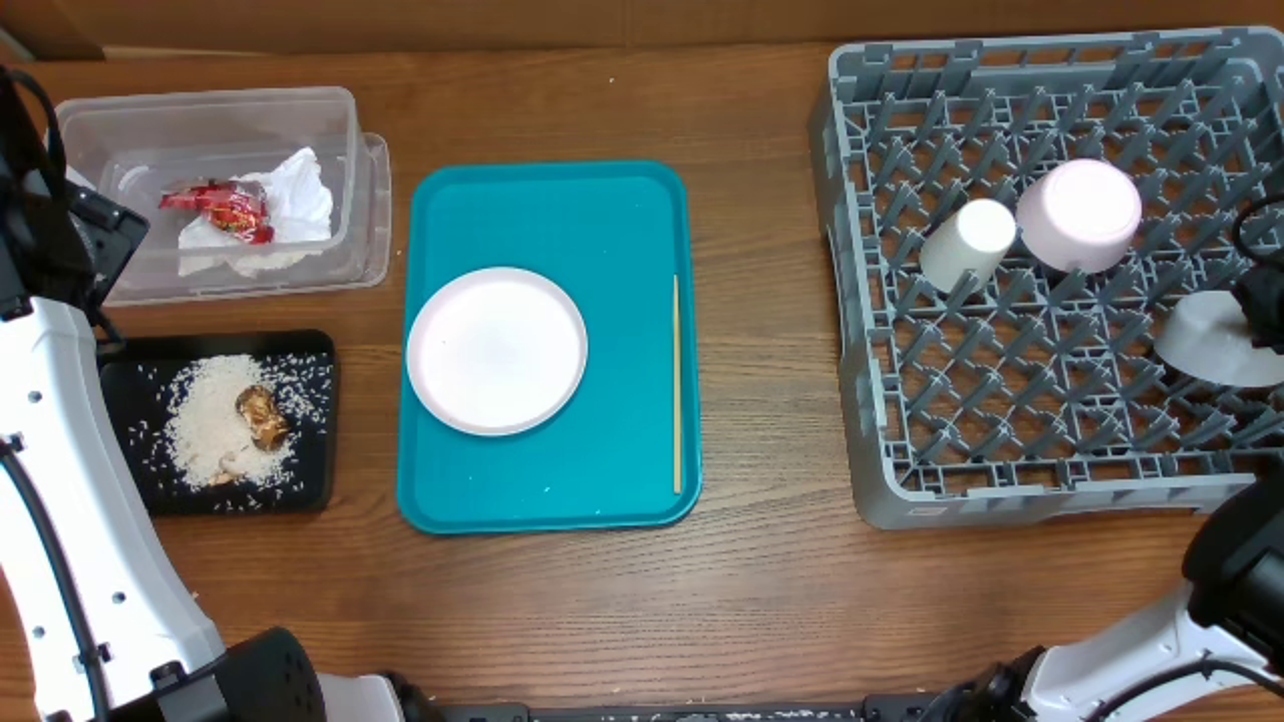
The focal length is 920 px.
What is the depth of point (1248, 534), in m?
0.48
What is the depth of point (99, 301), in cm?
57.0
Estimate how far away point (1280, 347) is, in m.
0.75
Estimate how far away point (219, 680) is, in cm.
37.9
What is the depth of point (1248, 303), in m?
0.75
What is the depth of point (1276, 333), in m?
0.74
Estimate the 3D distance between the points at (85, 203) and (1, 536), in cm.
28.6
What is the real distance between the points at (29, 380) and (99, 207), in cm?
24.9
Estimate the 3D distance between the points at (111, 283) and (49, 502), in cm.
23.7
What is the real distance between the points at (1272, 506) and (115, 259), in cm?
68.2
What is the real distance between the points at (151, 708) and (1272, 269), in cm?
84.0
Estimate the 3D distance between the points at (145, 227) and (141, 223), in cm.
0.3
